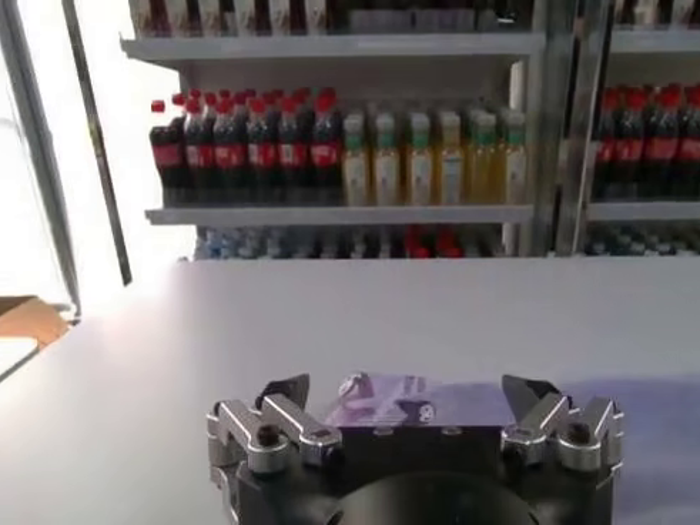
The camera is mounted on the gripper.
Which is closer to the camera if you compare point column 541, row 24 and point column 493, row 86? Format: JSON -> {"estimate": "point column 541, row 24"}
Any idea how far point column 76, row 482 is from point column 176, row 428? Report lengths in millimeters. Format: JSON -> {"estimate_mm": 58}
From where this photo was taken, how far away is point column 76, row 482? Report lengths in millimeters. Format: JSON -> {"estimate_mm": 269}
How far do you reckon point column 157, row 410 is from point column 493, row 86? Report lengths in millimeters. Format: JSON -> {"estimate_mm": 1273}
